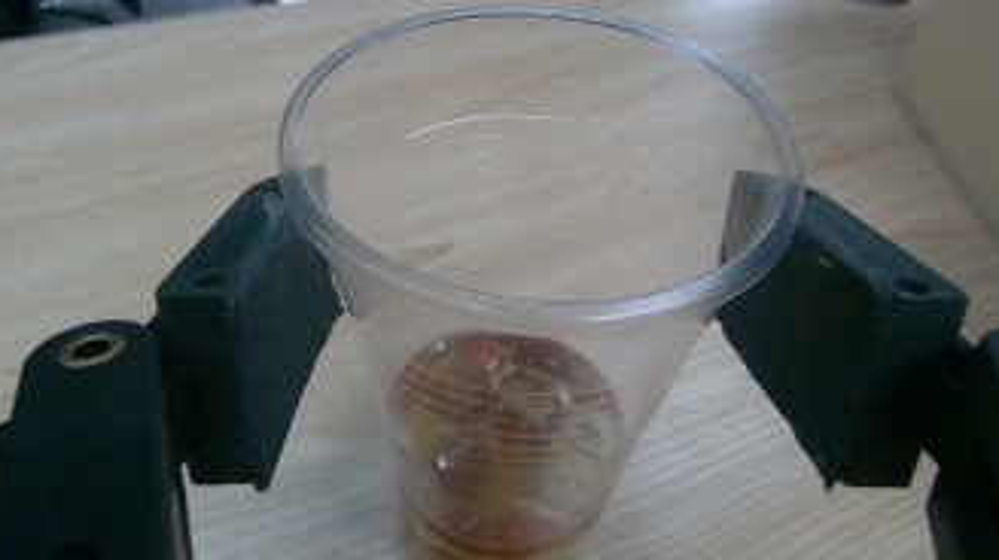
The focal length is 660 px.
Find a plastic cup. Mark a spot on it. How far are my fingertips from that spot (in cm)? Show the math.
Where the fingertips would meet: at (522, 239), depth ≈ 11.4 cm
Plastic cup: at (516, 144), depth ≈ 13.2 cm
Forward = object depth - fingertip depth = 13.2 - 11.4 = 1.8 cm
Right of the fingertips ≈ 0.0 cm
Down from the fingertips ≈ -1.8 cm
Straight-line distance = √(forward² + right² + down²) = √(1.8² + 0.0² + (-1.8)²) = 2.5 cm
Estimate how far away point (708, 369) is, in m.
0.192
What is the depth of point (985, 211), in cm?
24.5
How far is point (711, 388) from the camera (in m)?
0.187
